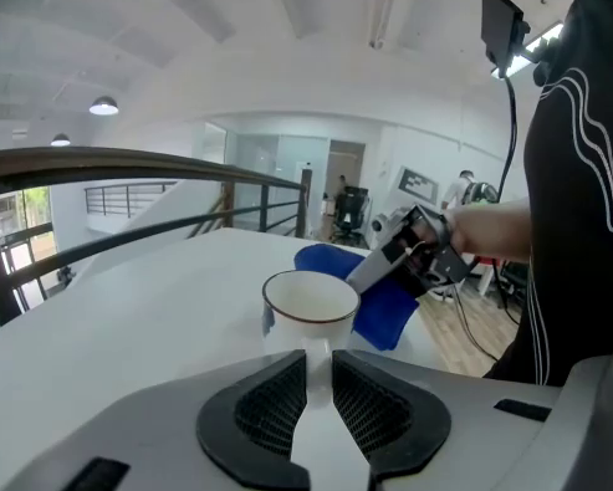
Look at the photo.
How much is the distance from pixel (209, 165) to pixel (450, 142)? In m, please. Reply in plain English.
I get 3.72 metres.
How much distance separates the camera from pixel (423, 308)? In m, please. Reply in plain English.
Looks like 1.83 metres.
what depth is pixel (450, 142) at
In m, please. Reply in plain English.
Roughly 2.57 metres from the viewpoint.
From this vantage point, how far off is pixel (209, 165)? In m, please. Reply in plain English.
Close to 0.78 metres.
